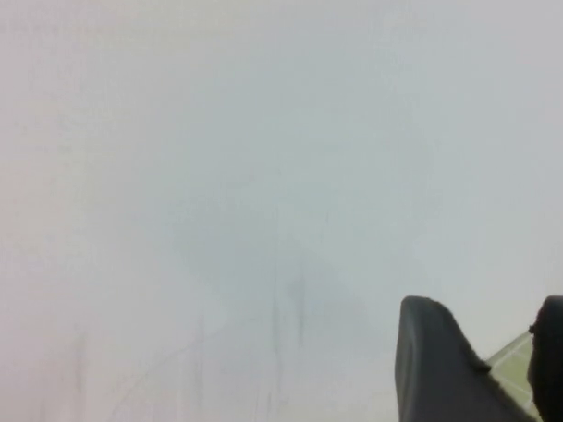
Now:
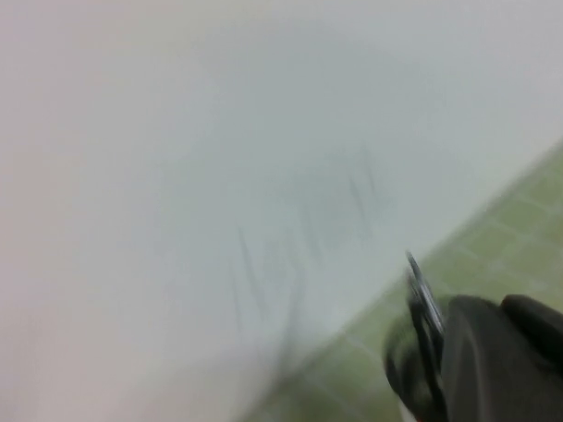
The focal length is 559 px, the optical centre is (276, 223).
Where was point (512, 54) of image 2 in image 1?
[478, 224]
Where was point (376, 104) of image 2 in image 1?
[326, 222]
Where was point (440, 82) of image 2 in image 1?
[403, 225]
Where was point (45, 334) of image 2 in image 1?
out of view
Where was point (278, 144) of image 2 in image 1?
[178, 225]
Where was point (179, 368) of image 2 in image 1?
out of view
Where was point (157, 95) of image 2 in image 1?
out of view
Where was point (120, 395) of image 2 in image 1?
out of view
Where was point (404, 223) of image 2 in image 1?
[324, 409]
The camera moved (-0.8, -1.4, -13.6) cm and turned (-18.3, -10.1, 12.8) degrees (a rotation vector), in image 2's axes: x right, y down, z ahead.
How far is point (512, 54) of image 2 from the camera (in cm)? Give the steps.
In image 1: (478, 224)
Lens distortion: small
Corrected for the turn = (478, 224) rotated by (18.3, 10.1, -12.8) degrees = (590, -34)
Parallax in y = -34 - 54 = -88 px
Pixels from centre = -34 - 223 = -257 px
Depth = (focal length * move down - pixels from centre * move ahead) / parallax = (559 * (-1.4) - (-257) * (-13.6)) / (-88) = (-782.6 - 3495.2) / (-88) = -4277.8 / (-88) = 48.6 cm
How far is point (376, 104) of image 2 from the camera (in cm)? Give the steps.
In image 1: (326, 222)
Lens distortion: small
Corrected for the turn = (326, 222) rotated by (18.3, 10.1, -12.8) degrees = (411, 11)
Parallax in y = 11 - 104 = -93 px
Pixels from centre = 11 - 223 = -212 px
Depth = (focal length * move down - pixels from centre * move ahead) / parallax = (559 * (-1.4) - (-212) * (-13.6)) / (-93) = (-782.6 - 2883.2) / (-93) = -3665.8 / (-93) = 39.4 cm
